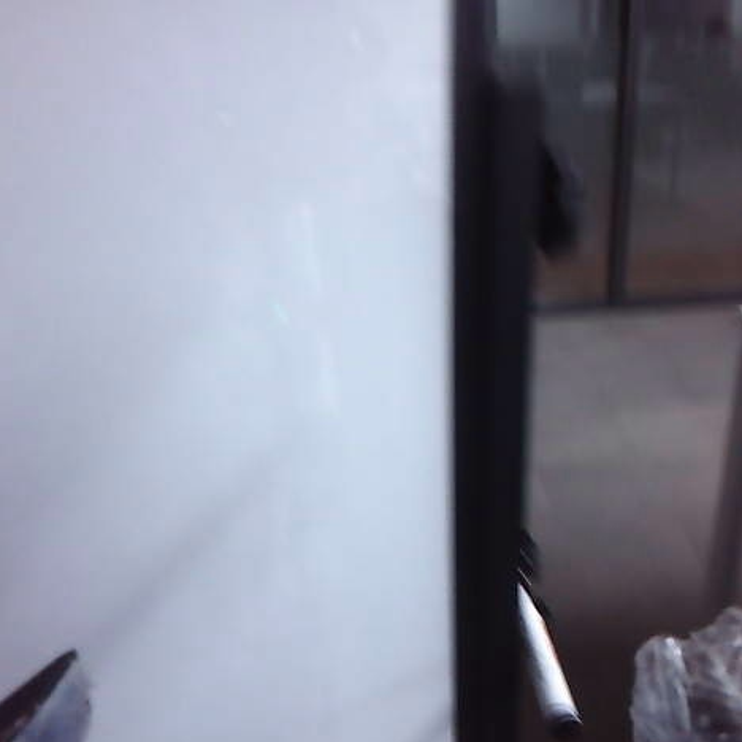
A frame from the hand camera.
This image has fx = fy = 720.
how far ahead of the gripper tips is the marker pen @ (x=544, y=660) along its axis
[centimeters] Roughly 18.9 centimeters ahead of the tips.
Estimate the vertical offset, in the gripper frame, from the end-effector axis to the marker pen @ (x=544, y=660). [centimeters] Move 24.8 centimeters down.
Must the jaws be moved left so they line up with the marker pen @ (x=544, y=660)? No.
